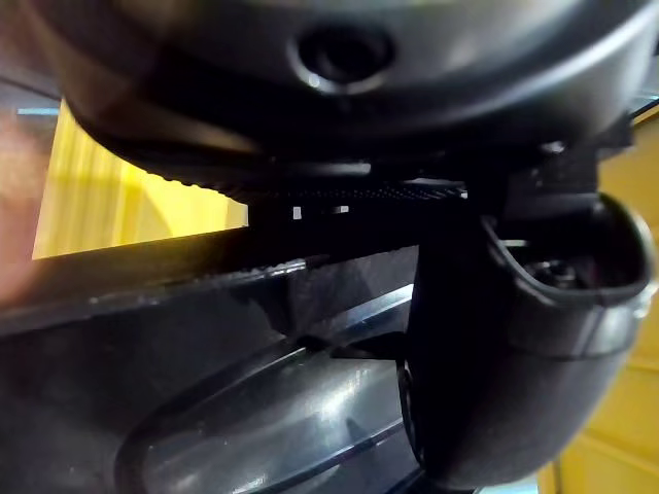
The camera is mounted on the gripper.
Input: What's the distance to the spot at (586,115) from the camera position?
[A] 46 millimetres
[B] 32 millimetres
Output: A
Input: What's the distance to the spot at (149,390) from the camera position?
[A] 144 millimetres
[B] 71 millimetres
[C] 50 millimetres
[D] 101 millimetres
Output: B
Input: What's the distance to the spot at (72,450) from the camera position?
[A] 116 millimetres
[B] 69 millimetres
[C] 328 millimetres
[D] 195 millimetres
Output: B
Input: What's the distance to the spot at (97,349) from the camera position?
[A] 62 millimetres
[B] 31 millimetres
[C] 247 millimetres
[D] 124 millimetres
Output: A
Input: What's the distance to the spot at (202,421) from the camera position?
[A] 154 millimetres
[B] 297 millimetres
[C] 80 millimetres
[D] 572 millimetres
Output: C
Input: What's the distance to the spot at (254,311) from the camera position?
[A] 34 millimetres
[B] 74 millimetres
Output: B
